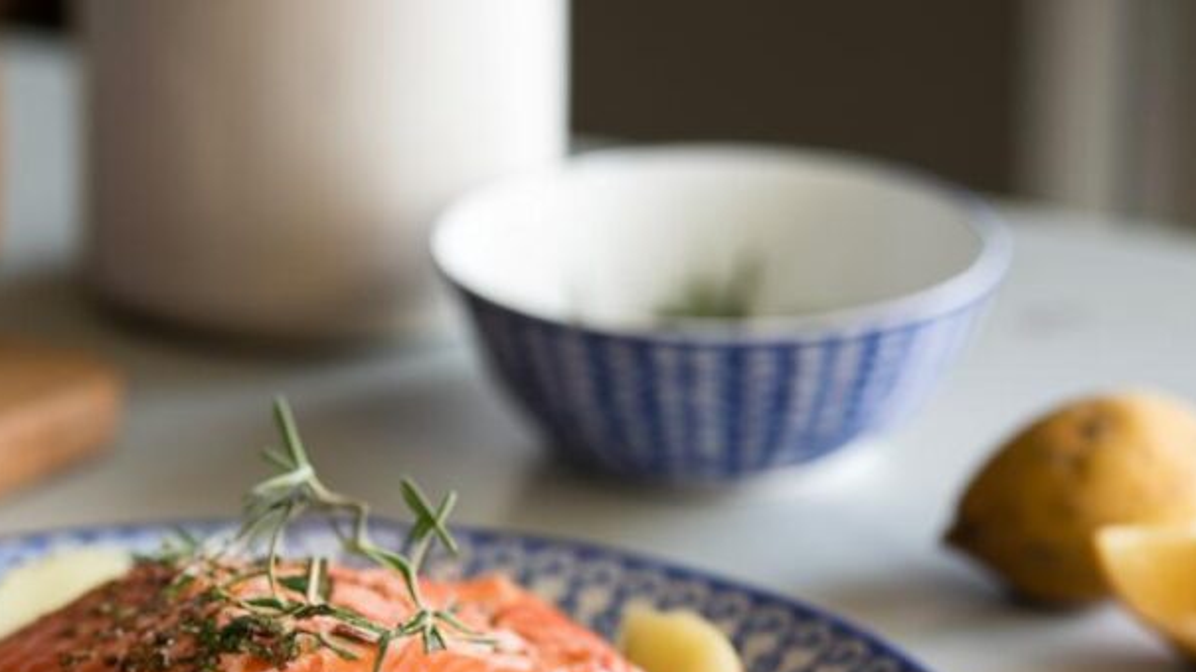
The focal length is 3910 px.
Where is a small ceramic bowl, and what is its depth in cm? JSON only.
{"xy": [716, 301], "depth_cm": 97.3}
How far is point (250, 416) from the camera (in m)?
0.987
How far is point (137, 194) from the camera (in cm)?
101.3
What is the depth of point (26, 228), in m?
1.147
